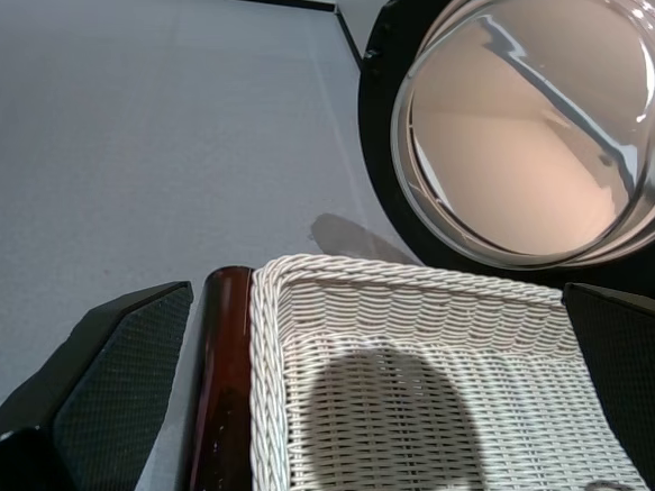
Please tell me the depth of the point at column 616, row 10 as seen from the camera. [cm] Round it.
Around 33 cm
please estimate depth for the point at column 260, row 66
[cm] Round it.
Around 127 cm
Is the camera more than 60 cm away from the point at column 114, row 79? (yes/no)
Yes
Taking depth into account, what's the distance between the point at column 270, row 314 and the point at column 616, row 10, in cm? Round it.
Around 34 cm
